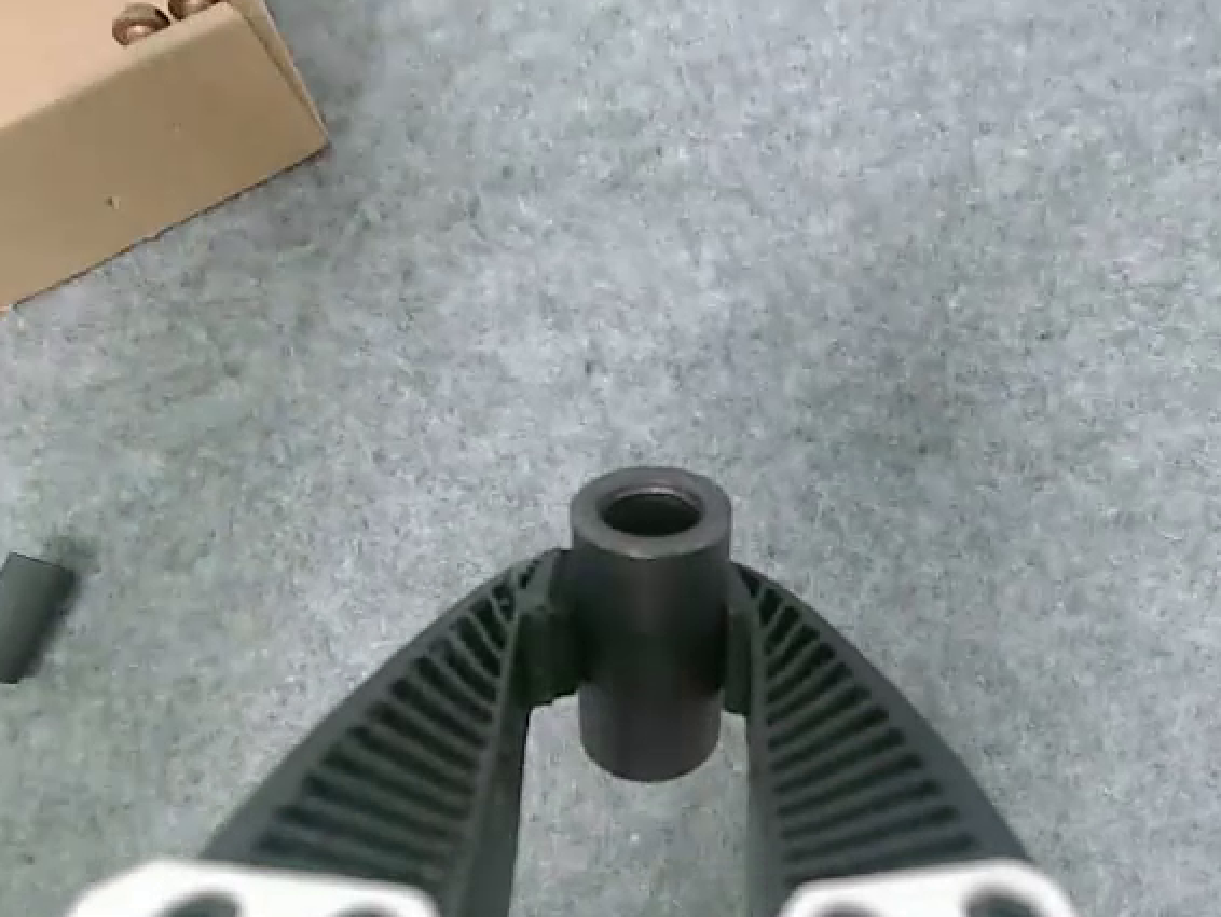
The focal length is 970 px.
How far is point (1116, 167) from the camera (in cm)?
33.2
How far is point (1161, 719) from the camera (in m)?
0.27
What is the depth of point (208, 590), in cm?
29.1
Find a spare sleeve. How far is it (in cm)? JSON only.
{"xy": [26, 611], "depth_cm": 27.6}
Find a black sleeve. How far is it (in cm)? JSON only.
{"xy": [650, 633], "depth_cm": 12.0}
